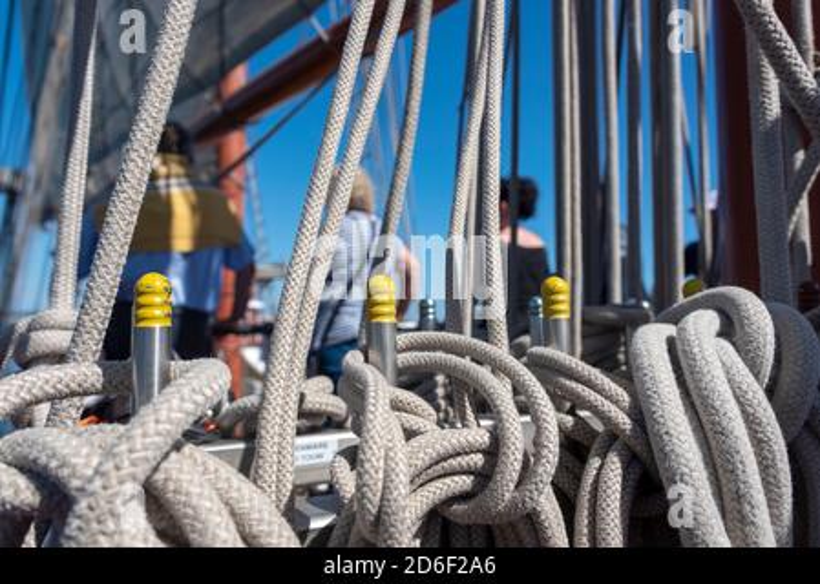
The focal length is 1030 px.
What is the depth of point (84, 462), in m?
1.62
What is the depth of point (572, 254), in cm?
333.5
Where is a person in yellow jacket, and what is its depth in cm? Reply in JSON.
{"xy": [178, 250], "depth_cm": 408.9}
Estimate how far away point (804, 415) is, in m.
2.00
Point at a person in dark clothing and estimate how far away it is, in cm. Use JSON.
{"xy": [521, 256], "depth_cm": 446.1}
